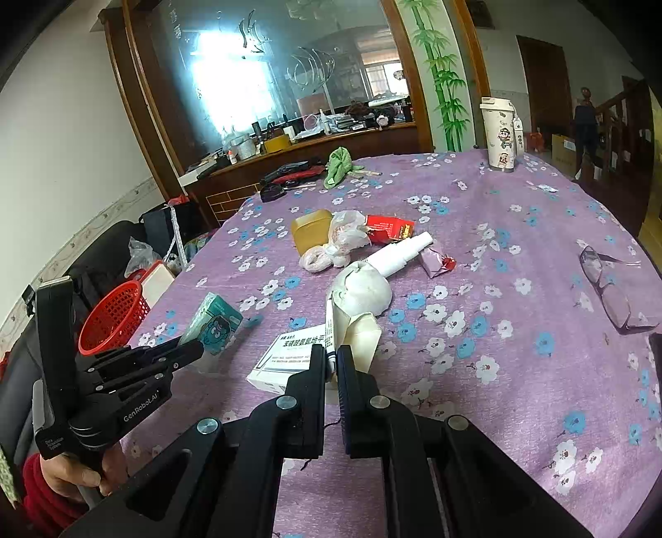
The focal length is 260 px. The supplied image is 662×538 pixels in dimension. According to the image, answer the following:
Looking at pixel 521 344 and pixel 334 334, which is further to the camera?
pixel 521 344

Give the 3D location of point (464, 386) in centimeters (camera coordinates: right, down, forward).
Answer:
(11.3, 8.2, 17.3)

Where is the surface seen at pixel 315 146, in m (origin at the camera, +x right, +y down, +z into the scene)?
(-0.041, -0.522, 0.853)

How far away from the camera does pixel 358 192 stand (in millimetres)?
533

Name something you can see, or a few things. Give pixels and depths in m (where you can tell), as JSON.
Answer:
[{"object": "white medicine box", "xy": [289, 358], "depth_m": 0.175}, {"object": "white tube", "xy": [399, 253], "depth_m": 0.263}, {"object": "red packet", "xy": [389, 228]}, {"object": "crumpled white wad", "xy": [363, 287], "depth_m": 0.230}, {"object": "pink wrapper", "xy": [434, 260], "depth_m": 0.259}]

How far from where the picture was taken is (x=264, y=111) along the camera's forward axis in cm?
97.9

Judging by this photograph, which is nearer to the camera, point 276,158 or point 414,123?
point 414,123

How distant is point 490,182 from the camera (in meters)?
0.427

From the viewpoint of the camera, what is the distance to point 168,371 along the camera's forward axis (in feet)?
0.531

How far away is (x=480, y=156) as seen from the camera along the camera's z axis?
55.8 centimetres

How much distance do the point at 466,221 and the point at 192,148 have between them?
1.479m

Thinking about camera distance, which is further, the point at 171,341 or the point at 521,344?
the point at 171,341

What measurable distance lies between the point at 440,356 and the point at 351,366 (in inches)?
5.36

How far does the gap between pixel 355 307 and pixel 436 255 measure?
112mm

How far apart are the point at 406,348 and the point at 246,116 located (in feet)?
4.261

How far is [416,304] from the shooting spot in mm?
255

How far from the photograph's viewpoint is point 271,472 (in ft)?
0.164

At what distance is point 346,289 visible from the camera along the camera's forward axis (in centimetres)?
23.2
